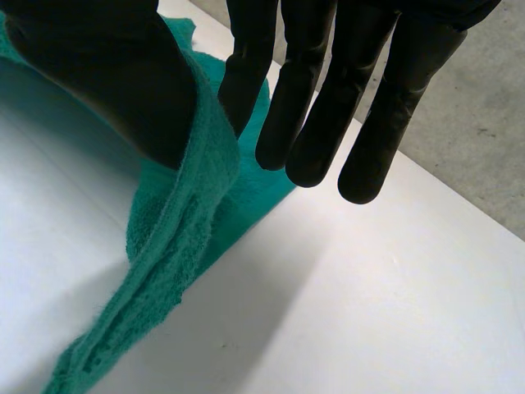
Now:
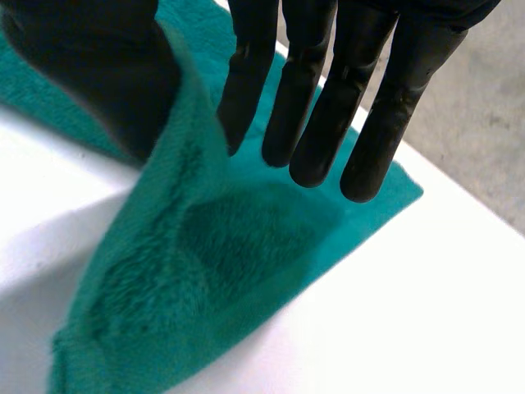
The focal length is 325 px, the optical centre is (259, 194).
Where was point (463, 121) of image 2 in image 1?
[454, 133]
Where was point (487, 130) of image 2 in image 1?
[476, 139]
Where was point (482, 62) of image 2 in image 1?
[467, 80]
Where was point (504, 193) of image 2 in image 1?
[495, 196]
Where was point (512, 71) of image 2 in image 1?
[494, 87]
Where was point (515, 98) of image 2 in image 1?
[499, 111]
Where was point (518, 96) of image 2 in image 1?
[501, 109]
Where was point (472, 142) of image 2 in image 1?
[462, 151]
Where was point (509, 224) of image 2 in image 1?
[502, 224]
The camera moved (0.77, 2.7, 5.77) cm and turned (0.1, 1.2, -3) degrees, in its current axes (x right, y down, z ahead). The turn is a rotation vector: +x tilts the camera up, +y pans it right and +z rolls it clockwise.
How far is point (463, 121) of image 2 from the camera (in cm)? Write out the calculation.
In image 1: (454, 133)
Lens distortion: small
Without the rotation = (454, 133) rotated by (-0.1, -1.2, 3) degrees = (448, 144)
Disparity in y = 144 - 121 = 23 px
Pixels from centre = 144 - 194 = -50 px
Depth = (focal length * move down - pixels from centre * move ahead) / disparity = (325 * 2.7 - (-50) * 5.77) / 23 = (877.5 - (-288.5)) / 23 = 1166 / 23 = 50.7 cm
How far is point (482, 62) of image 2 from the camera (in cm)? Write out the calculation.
In image 1: (467, 80)
Lens distortion: small
Without the rotation = (467, 80) rotated by (-0.1, -1.2, 3) degrees = (463, 93)
Disparity in y = 93 - 62 = 31 px
Pixels from centre = 93 - 194 = -101 px
Depth = (focal length * move down - pixels from centre * move ahead) / disparity = (325 * 2.7 - (-101) * 5.77) / 31 = (877.5 - (-582.77)) / 31 = 1460.27 / 31 = 47.1 cm
